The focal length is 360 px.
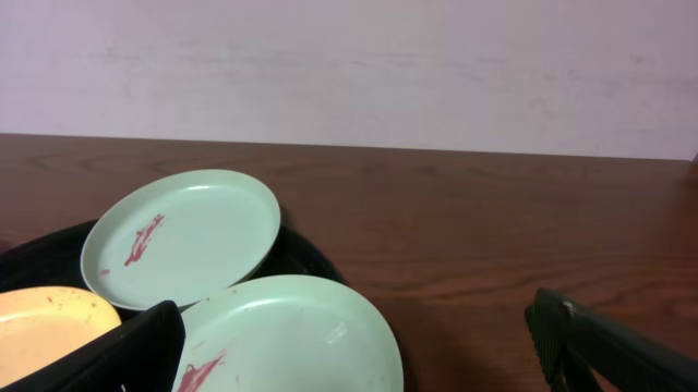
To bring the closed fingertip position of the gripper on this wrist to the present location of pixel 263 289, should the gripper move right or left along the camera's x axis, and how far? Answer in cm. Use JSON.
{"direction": "left", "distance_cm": 6.7}

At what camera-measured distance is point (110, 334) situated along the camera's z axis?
0.073 m

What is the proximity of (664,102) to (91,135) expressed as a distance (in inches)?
37.73

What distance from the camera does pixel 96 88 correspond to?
58.3cm

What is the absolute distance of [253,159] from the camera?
0.562 metres

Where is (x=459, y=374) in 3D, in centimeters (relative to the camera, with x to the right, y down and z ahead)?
(8.3, 13.2, 25.7)

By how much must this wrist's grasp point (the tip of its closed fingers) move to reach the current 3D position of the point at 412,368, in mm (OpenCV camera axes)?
(50, 94, 165)

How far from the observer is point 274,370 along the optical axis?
0.244 meters

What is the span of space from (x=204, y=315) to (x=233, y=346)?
3.5 centimetres

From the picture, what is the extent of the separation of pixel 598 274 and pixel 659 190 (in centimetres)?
27.0

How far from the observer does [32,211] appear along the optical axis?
0.424 metres

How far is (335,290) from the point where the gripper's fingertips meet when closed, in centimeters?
19.2

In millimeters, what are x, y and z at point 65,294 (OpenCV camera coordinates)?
(-229, 82, 286)

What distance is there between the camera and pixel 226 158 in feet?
1.848

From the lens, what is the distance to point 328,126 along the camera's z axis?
1.958 feet

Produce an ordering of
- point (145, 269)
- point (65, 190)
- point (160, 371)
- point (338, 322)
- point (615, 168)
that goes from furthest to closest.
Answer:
1. point (615, 168)
2. point (65, 190)
3. point (145, 269)
4. point (338, 322)
5. point (160, 371)

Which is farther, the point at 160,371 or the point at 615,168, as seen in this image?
the point at 615,168

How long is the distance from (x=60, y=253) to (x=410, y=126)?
0.491m

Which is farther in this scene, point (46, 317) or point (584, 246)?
point (584, 246)

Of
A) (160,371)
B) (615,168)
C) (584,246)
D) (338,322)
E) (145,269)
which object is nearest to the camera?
(160,371)

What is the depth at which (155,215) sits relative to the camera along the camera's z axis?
0.379m

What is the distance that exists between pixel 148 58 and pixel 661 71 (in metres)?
0.784

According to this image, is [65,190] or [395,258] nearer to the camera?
[395,258]

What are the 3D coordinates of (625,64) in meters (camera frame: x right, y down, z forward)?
(0.418, -0.194, 0.523)

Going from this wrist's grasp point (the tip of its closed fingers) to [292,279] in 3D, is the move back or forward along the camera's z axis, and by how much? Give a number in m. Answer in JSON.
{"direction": "forward", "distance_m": 0.195}

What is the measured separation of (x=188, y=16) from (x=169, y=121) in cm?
17.7

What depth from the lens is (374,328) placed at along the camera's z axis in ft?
0.839
